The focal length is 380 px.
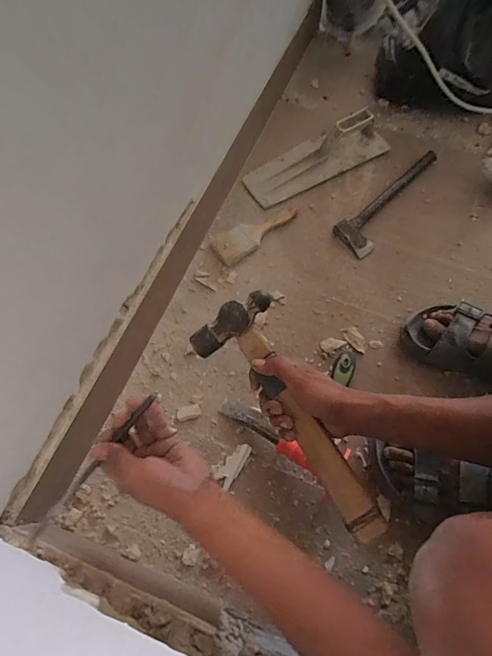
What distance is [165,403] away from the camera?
593mm

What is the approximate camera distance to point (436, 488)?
0.49 metres

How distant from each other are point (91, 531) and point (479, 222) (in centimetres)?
83.1

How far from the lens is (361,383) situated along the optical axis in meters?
0.62

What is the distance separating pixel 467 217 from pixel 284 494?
1.995 ft

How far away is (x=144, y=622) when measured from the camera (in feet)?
1.29

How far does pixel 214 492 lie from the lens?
0.39 m

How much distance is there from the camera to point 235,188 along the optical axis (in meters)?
0.77

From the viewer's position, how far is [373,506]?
0.40 metres

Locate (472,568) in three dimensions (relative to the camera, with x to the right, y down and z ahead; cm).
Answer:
(9.5, 10.1, 16.1)

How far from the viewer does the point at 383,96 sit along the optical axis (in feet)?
2.67

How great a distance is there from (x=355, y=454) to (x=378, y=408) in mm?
183

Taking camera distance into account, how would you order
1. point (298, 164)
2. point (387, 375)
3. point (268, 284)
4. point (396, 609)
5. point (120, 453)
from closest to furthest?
point (120, 453) → point (396, 609) → point (387, 375) → point (268, 284) → point (298, 164)

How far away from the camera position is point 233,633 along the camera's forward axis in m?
0.47

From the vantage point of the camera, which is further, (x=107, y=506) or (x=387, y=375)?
(x=387, y=375)

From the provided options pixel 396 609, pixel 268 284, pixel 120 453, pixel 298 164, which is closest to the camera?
pixel 120 453

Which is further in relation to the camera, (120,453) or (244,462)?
(244,462)

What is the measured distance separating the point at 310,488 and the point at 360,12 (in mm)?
1026

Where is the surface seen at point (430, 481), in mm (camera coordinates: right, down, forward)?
(241, 200, 497)

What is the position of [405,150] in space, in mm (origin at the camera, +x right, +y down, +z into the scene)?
(341, -379, 815)

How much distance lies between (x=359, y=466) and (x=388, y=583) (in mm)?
144

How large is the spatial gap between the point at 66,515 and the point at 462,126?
3.340 ft

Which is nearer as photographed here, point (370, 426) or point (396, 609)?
point (370, 426)
